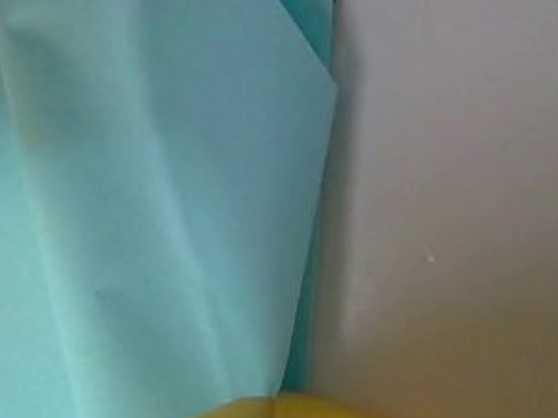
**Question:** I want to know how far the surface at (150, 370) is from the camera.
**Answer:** Relative to the camera, the surface at (150, 370) sits at a depth of 4.2 in.

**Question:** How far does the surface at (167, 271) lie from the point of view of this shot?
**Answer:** The estimated depth of the surface at (167, 271) from the camera is 4.0 in.

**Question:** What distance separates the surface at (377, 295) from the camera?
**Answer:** Seen from the camera, the surface at (377, 295) lies at a depth of 3.5 in.

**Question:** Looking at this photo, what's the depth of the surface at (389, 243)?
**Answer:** In this image, the depth of the surface at (389, 243) is roughly 3.4 in.

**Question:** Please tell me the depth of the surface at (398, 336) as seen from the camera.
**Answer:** Seen from the camera, the surface at (398, 336) lies at a depth of 3.4 in.

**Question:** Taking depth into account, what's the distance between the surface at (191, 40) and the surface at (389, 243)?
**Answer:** Taking depth into account, the surface at (191, 40) and the surface at (389, 243) are 1.5 in apart.

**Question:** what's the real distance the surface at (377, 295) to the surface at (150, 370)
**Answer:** The surface at (377, 295) and the surface at (150, 370) sit about 1.5 in from each other.

